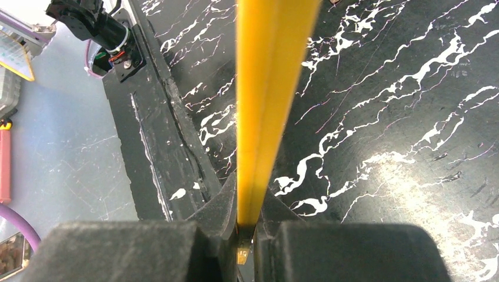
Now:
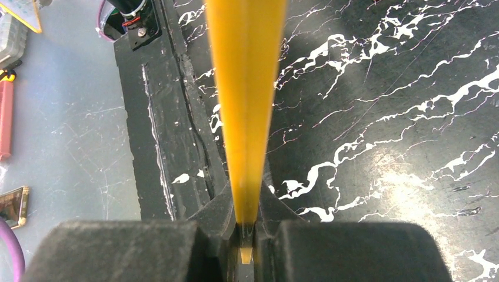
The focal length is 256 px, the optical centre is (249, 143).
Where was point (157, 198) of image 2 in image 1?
[157, 217]
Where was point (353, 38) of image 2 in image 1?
[320, 38]
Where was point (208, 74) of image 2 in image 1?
[192, 92]
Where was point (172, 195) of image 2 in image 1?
[171, 212]
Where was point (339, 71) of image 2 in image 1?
[312, 70]
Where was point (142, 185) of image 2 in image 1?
[141, 207]
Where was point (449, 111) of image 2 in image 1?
[416, 89]
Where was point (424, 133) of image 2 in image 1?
[397, 112]
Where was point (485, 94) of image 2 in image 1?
[445, 68]
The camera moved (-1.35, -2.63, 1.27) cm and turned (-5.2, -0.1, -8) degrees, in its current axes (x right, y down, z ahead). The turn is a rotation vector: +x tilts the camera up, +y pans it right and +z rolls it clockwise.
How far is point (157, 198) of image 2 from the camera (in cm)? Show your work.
Match in image 1: (157, 217)
Lens distortion: small
Without the rotation = (157, 217) rotated by (5.2, 0.1, 8) degrees = (152, 179)
Parallax in y = 179 - 198 = -19 px
Pixels from centre = 179 - 143 = 36 px
Depth = (focal length × move down - pixels from centre × move ahead) / parallax = (256 × (-2.63) - 36 × 1.27) / (-19) = (-673.28 - 45.72) / (-19) = -719 / (-19) = 37.8 cm
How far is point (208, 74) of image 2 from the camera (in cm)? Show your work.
Match in image 1: (192, 92)
Lens distortion: small
Without the rotation = (192, 92) rotated by (5.2, 0.1, 8) degrees = (201, 60)
Parallax in y = 60 - 74 = -14 px
Pixels from centre = 60 - 143 = -83 px
Depth = (focal length × move down - pixels from centre × move ahead) / parallax = (256 × (-2.63) - (-83) × 1.27) / (-14) = (-673.28 - (-105.41)) / (-14) = -567.87 / (-14) = 40.6 cm
